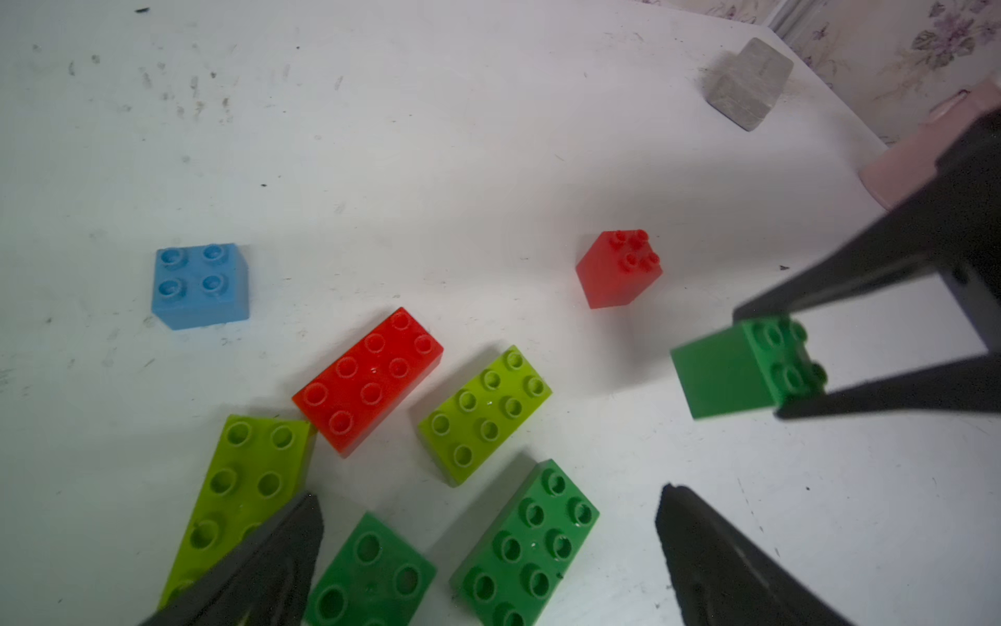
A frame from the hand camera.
<question>If the image is split into two equal columns numbered 0 and 1 from the right, which holds the blue square brick at (x=199, y=279), column 1 or column 0?</question>
<answer>Column 1</answer>
<question>Which is nearer to bumping into the top border of the picture: the blue square brick at (x=199, y=279) or the lime oblong brick at (x=477, y=418)?</question>
<answer>The blue square brick</answer>
<question>If the blue square brick at (x=199, y=279) tows the lime oblong brick at (x=477, y=418) behind it, which way is the pair heading in the image, left or right?</question>
<answer>Left</answer>
